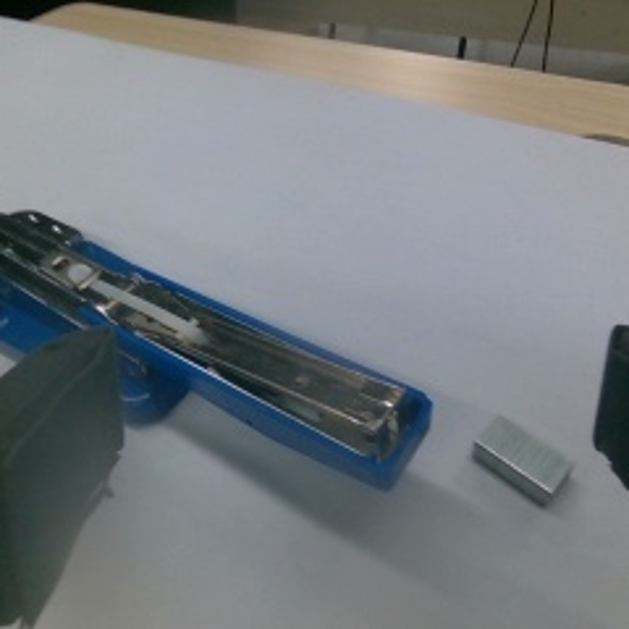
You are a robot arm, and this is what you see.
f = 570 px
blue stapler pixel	[184, 355]
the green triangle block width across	Green triangle block not found.
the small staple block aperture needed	1.4cm.
